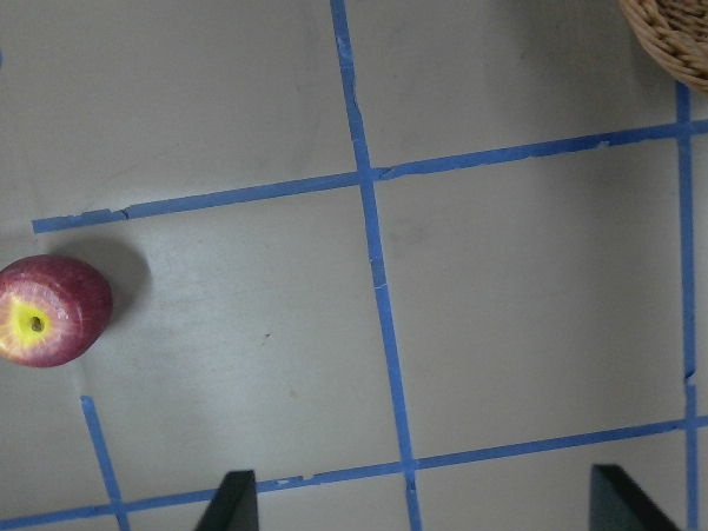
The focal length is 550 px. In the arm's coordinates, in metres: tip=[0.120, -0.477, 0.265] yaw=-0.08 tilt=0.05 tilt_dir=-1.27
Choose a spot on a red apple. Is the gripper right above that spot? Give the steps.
Red apple: at (55, 299)
Where the gripper would land: (389, 303)
Gap right in the picture ≈ -0.219 m
Gap up in the picture ≈ 0.022 m
Picture right, in the arm's axes = (cos(yaw), sin(yaw)) = (cos(-0.08), sin(-0.08)) = (0.997, -0.080)
Picture up, in the arm's axes = (-sin(yaw), cos(yaw)) = (0.080, 0.997)
Move = gap right × picture right + gap up × picture up = -0.219 × (0.997, -0.080) + 0.022 × (0.080, 0.997) = (-0.217, 0.039) m
Goal = tip + move = (0.120, -0.477) + (-0.217, 0.039) = (-0.097, -0.438) m
Distance to move = √((-0.217)² + 0.039²) = 0.220 m
Lined up (within 0.02 m)? 0.220 ≥ 0.02, so no
